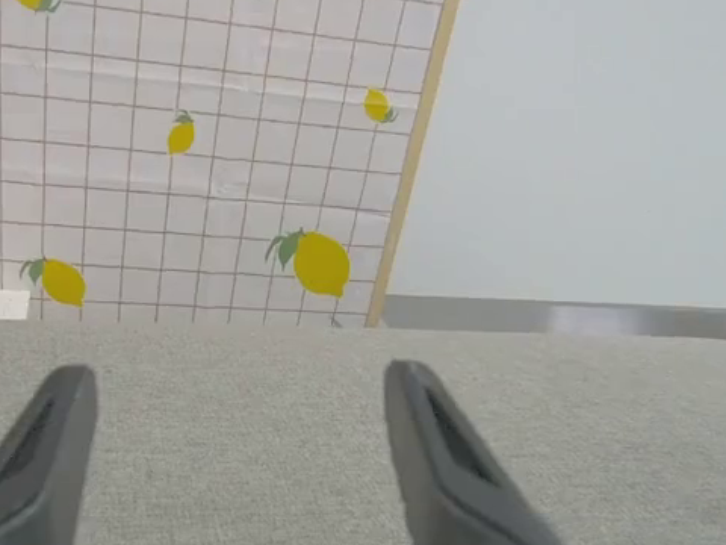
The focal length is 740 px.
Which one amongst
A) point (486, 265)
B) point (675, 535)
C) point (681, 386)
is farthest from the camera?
point (486, 265)

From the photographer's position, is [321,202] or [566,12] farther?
[566,12]

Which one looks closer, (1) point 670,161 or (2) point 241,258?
(2) point 241,258

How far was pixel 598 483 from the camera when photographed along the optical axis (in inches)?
14.02

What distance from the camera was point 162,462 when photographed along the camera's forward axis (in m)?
0.293

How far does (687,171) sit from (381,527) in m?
1.232

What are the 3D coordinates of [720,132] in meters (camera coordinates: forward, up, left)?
(1.361, 0.226, -0.575)

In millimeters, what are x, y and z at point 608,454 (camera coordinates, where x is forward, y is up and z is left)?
(386, -91, -119)

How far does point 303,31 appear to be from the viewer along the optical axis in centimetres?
87.3

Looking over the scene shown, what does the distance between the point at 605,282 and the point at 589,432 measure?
1.066m

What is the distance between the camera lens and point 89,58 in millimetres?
798

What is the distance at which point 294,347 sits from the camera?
434 mm

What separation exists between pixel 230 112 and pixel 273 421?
60.7 cm

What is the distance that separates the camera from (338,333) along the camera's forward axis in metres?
0.475

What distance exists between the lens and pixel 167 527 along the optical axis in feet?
0.850

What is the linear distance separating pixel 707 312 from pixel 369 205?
0.866m

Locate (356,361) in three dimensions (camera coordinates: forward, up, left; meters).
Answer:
(0.431, -0.051, 0.004)

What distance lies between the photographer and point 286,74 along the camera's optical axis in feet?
2.905

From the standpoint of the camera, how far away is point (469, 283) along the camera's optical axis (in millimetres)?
1327

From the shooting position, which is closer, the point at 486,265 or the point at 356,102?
the point at 356,102

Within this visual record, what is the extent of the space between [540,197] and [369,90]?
0.472m

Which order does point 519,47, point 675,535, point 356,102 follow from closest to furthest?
point 675,535 → point 356,102 → point 519,47

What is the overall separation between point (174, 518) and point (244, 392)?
10.6 cm
